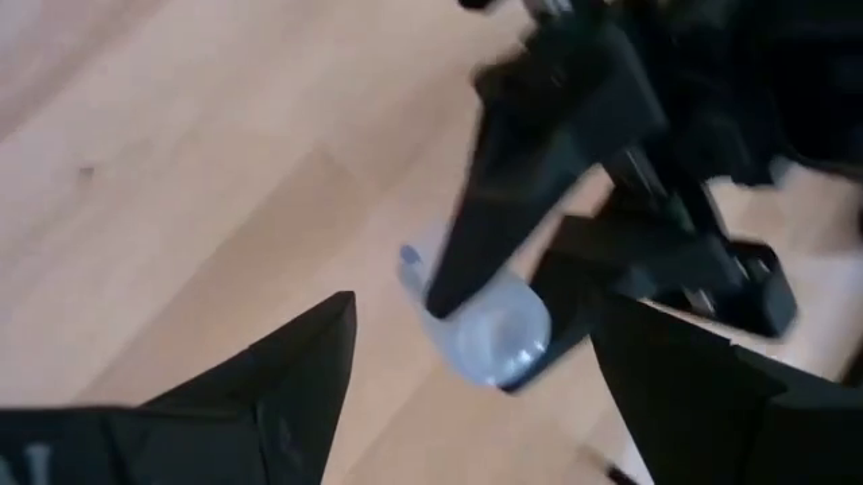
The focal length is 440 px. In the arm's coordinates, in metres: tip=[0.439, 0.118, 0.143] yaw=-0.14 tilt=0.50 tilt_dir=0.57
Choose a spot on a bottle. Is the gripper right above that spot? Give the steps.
Bottle: pixel (490, 338)
Where the gripper would land: (458, 309)
Offset right in the picture ≈ 0.009 m
Offset up in the picture ≈ -0.010 m
Picture right, in the arm's axes = (cos(yaw), sin(yaw)) = (cos(-0.14), sin(-0.14)) = (0.990, -0.140)
Picture up, in the arm's axes = (-sin(yaw), cos(yaw)) = (0.140, 0.990)
Move = offset right · picture right + offset up · picture up = 0.009 · (0.990, -0.140) + (-0.010) · (0.140, 0.990) = (0.008, -0.011) m
Target = tip + move = (0.439, 0.118) + (0.008, -0.011) = (0.447, 0.107) m
Length of the move = √(0.008² + (-0.011)²) = 0.014 m
Lined up (within 0.02 m)? 0.014 < 0.02, so yes
